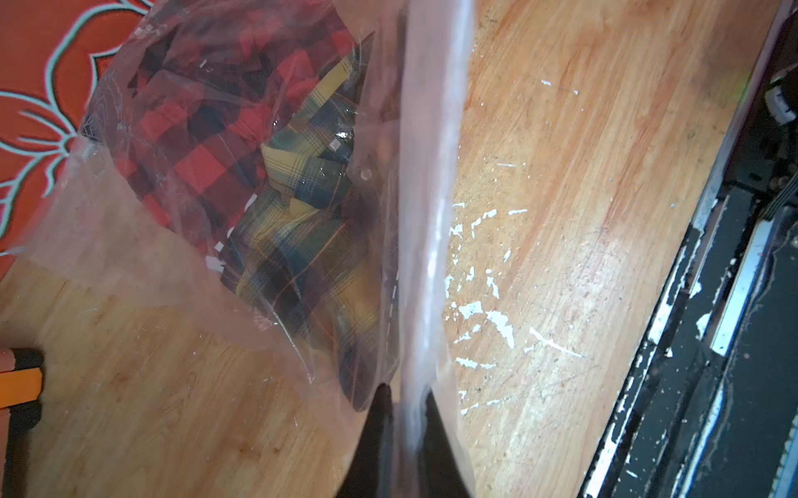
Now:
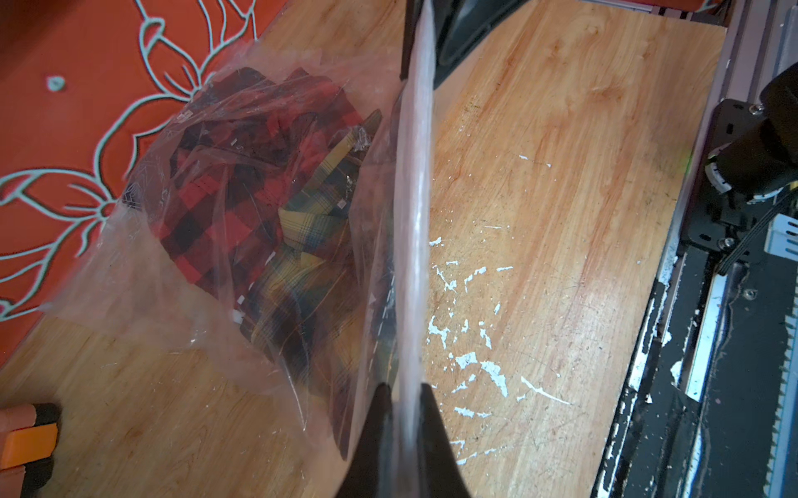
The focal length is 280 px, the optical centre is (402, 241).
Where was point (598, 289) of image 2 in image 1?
[623, 234]
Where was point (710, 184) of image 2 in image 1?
[769, 114]
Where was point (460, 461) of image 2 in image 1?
[461, 411]
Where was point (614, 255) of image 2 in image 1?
[644, 197]
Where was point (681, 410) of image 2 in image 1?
[703, 364]
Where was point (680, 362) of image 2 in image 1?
[708, 315]
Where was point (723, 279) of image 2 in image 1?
[769, 225]
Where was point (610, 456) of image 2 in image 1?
[621, 409]
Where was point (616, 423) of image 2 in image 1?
[631, 377]
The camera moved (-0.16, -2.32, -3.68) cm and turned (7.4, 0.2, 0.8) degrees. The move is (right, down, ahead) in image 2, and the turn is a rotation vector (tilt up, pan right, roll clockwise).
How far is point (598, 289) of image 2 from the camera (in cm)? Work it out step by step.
Match in image 1: (623, 234)
Lens distortion: small
Corrected for the turn = (623, 234) rotated by (-7.4, -0.2, -0.8) degrees = (623, 267)
Shift in x = 623 - 598 = 25 px
Pixels from centre = 623 - 402 = 221 px
Depth = (focal length * move right - pixels from centre * move ahead) / shift = (280 * (-0.16) - 221 * (-3.68)) / 25 = (-44.8 - (-813.28)) / 25 = 768.48 / 25 = 30.7 cm
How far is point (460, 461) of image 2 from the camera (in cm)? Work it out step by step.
Match in image 1: (461, 411)
Lens distortion: small, but non-square pixels can throw off triangulation
Estimated depth ~ 28.4 cm
